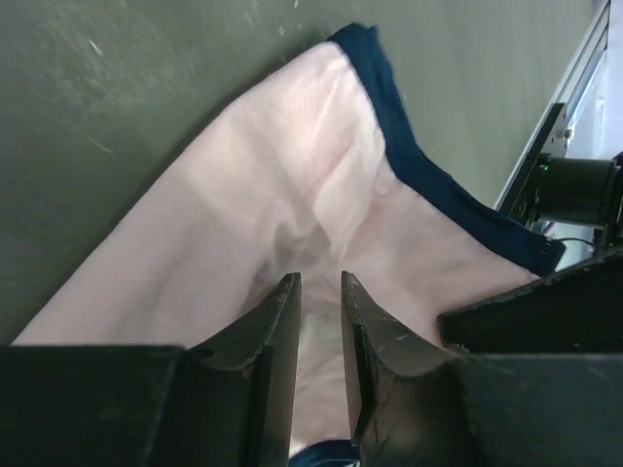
Of the underwear at <293, 175> and pixel <199, 235>, the more distant from the viewpoint is the underwear at <293, 175>.
The z-distance from the camera to pixel <62, 300> is 9cm.
Relative to the camera, pixel <420, 197> is deeper than pixel <266, 232> by 4cm.
